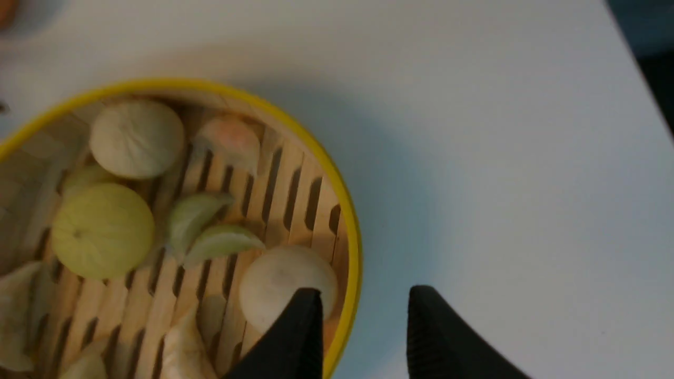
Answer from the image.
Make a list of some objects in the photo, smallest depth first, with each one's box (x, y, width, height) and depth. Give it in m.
1. white round dumpling: [240, 246, 98, 87]; 0.234 m
2. beige dumpling: [162, 304, 55, 75]; 0.248 m
3. beige dumpling: [0, 262, 42, 110]; 0.257 m
4. white round dumpling: [90, 99, 95, 80]; 0.258 m
5. beige dumpling: [193, 115, 67, 62]; 0.282 m
6. bamboo steamer basket: [0, 79, 361, 300]; 0.291 m

